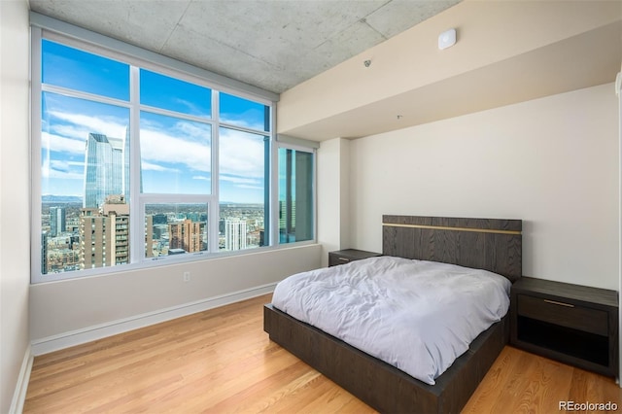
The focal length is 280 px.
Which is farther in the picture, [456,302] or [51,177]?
[51,177]

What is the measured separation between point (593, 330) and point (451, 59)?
7.82 ft

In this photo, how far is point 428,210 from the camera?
12.2 ft

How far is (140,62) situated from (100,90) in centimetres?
51

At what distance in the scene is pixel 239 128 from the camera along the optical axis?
389 centimetres

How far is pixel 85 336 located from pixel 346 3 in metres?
3.79

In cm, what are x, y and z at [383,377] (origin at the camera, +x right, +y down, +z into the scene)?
(43, 102, 167)

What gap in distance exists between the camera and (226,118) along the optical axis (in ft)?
12.4

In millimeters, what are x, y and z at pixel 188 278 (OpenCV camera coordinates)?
(-1445, 840, 3273)

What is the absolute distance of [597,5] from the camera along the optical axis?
5.59 ft

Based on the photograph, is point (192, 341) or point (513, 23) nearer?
point (513, 23)

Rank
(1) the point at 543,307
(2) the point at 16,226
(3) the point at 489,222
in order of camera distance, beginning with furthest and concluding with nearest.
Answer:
(3) the point at 489,222 → (1) the point at 543,307 → (2) the point at 16,226

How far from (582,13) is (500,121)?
1.42 meters

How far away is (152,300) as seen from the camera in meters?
3.01

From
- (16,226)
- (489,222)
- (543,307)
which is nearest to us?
(16,226)

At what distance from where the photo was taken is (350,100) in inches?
123

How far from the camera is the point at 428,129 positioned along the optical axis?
12.1 feet

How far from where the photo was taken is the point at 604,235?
2.50 metres

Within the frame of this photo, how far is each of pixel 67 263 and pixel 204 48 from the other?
8.31 ft

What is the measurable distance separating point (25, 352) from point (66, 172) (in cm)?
154

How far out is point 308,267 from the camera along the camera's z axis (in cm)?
454

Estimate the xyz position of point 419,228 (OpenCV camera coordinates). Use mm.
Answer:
(1413, 285, 3631)
